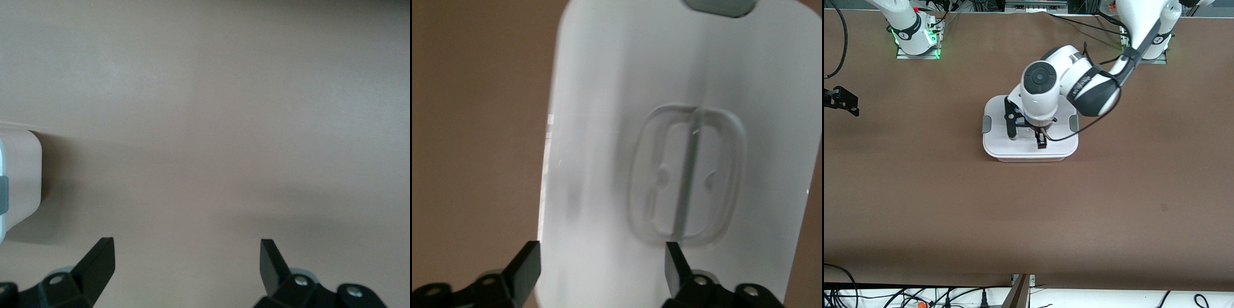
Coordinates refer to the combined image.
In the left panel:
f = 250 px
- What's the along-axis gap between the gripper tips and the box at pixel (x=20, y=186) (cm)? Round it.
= 29
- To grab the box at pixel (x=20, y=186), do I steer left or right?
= left
